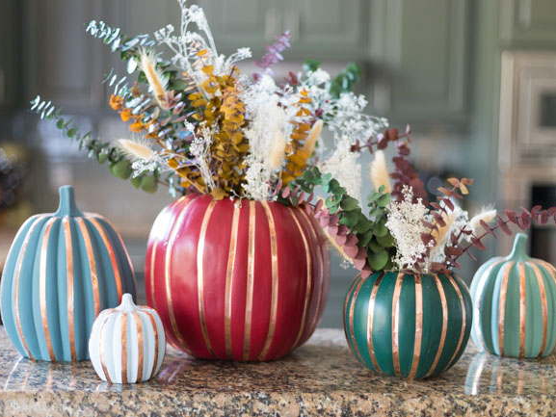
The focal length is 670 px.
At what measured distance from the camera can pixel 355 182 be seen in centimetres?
76

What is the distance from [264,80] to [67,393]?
423 mm

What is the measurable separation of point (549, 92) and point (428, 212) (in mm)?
2178

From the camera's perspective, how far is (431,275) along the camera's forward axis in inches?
29.0

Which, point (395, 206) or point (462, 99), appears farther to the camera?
point (462, 99)

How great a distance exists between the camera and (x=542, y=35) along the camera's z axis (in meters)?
2.72

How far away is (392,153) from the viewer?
3253mm

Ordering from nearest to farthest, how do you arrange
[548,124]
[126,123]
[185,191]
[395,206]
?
[395,206] < [185,191] < [548,124] < [126,123]

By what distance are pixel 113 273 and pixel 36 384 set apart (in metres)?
0.15

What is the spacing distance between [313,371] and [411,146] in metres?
2.56

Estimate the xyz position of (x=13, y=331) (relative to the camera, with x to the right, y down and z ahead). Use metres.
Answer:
(-0.32, 0.15, 0.80)

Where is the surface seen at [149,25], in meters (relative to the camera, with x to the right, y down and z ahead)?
(-0.56, -0.81, 2.96)

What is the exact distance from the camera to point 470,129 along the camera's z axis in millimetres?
3029

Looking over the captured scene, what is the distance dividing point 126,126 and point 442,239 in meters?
2.80

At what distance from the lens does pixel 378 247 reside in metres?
0.74

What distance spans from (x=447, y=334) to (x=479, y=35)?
2.43 m

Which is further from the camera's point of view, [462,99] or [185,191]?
[462,99]

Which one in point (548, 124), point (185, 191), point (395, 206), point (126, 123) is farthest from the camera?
point (126, 123)

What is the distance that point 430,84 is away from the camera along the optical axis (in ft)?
9.59

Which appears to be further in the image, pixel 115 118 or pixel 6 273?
pixel 115 118

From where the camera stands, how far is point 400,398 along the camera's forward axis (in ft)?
2.30

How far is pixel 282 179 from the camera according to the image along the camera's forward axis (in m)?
0.83

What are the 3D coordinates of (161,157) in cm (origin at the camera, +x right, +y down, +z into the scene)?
(-14, -6, 80)
